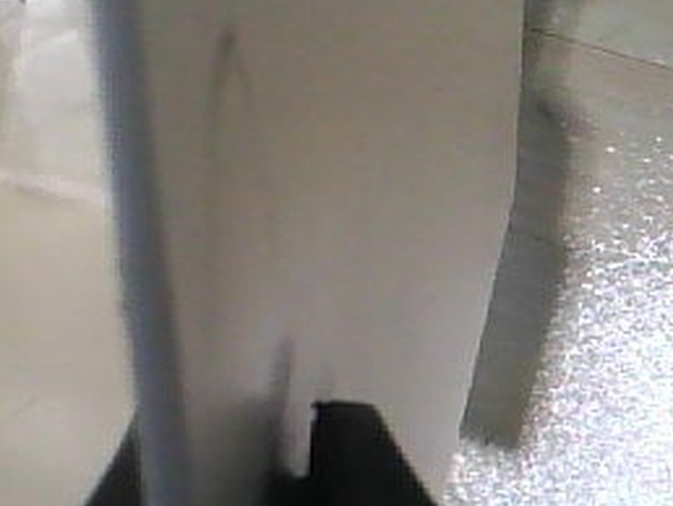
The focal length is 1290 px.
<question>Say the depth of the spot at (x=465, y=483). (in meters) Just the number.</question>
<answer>0.83</answer>
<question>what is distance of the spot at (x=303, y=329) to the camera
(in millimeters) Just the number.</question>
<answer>139</answer>
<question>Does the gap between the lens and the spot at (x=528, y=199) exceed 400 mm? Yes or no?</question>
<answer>Yes</answer>
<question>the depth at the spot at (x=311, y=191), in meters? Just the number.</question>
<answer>0.14</answer>
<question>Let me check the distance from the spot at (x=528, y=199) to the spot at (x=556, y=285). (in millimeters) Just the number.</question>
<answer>56</answer>
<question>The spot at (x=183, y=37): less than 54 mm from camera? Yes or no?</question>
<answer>No</answer>
